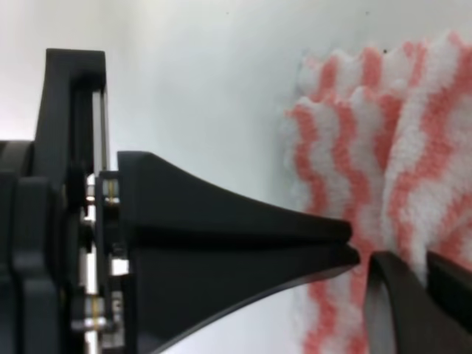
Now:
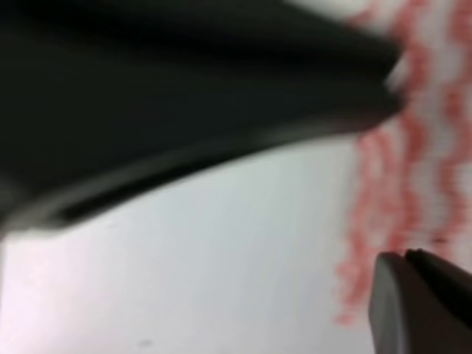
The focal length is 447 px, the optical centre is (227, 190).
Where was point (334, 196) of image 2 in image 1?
hidden
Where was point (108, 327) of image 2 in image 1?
out of view
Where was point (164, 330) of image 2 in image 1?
out of view
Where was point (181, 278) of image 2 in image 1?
out of view
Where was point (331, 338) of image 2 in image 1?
out of view
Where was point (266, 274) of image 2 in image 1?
out of view
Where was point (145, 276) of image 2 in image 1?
out of view
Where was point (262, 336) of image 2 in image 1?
out of view
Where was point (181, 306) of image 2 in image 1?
out of view
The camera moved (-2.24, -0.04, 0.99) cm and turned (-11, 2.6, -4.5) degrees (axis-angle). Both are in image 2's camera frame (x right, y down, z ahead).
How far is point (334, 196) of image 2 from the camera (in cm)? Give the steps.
Same point in image 1: hidden, so can't triangulate
Depth by eye ≈ 15.9 cm
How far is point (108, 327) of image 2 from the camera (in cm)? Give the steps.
Same point in image 1: out of view, so can't triangulate
Depth by eye ≈ 22.9 cm
